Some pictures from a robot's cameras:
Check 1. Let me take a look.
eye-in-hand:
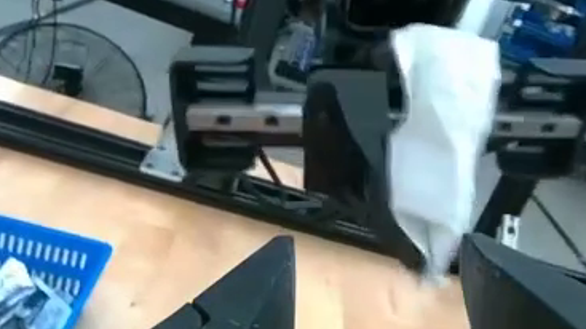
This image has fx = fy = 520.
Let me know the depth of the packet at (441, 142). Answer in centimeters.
13.8
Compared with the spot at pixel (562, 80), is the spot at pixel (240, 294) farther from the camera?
no
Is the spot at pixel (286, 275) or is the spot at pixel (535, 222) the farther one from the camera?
spot at pixel (535, 222)
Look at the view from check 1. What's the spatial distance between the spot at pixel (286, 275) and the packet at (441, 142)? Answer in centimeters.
6.8
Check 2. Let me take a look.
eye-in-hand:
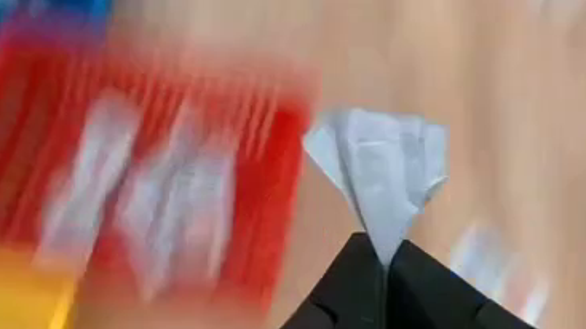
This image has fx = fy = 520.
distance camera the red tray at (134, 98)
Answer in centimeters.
28.1
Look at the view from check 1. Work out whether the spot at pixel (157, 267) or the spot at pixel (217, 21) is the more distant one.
spot at pixel (217, 21)
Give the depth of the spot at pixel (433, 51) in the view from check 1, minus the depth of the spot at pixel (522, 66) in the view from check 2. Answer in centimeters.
-22.0
